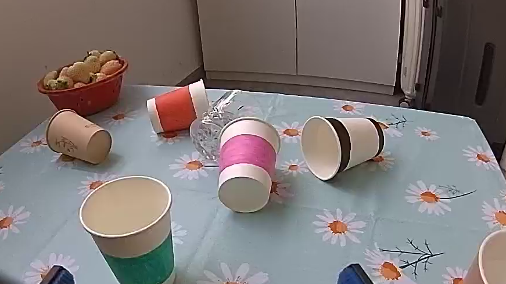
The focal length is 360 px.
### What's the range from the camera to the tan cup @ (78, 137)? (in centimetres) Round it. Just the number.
48

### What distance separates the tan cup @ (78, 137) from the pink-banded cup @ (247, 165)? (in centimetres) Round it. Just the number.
25

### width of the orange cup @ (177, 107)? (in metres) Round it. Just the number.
0.07

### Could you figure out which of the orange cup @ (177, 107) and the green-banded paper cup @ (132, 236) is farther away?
orange cup

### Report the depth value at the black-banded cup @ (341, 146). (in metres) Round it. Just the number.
0.38

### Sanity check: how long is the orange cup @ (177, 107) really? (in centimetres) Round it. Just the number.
9

